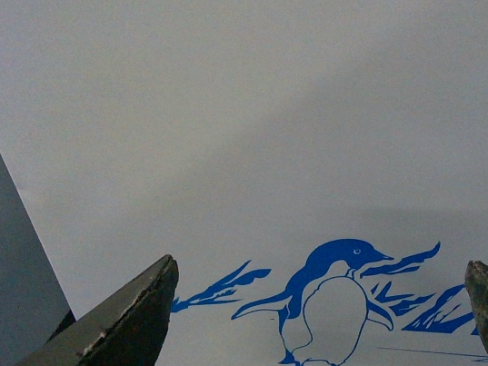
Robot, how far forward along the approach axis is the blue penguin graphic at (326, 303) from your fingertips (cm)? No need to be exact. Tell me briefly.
Roughly 9 centimetres ahead of the tips.
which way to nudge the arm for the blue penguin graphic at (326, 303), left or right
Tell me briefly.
From what I can see, right.
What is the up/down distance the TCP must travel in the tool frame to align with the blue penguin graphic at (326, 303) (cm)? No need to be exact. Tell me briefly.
Estimate: 11 centimetres down.
